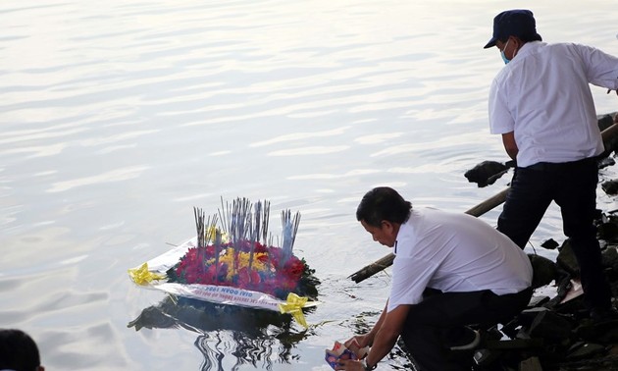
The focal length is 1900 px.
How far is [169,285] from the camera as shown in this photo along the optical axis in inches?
558

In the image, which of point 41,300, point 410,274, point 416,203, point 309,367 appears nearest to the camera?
point 410,274

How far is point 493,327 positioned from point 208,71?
2193 centimetres

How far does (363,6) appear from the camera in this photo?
47776 millimetres

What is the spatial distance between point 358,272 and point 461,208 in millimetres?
4233

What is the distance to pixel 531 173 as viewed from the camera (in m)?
11.3

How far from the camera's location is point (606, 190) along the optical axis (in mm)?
18283

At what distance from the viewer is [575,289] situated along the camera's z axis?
42.6 feet

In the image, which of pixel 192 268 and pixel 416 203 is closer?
pixel 192 268

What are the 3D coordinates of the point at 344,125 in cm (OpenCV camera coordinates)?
(48, -81, 2564)

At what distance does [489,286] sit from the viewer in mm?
10241

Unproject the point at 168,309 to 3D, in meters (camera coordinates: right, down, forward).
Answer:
(-1.07, 0.94, 14.45)

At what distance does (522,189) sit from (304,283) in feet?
11.4

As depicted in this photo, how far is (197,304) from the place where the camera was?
1397 cm

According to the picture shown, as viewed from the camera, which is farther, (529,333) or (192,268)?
(192,268)

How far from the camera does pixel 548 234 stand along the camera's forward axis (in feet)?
54.1

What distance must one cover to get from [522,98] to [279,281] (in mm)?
3291

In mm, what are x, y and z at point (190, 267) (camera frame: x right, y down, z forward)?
(-882, 611, 14197)

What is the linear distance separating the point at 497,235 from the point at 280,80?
71.2ft

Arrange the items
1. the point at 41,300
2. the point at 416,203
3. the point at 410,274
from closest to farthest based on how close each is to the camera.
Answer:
the point at 410,274 < the point at 41,300 < the point at 416,203

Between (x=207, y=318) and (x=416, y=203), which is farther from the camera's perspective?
(x=416, y=203)

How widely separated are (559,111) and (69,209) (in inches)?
378

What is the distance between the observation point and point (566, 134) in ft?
36.6
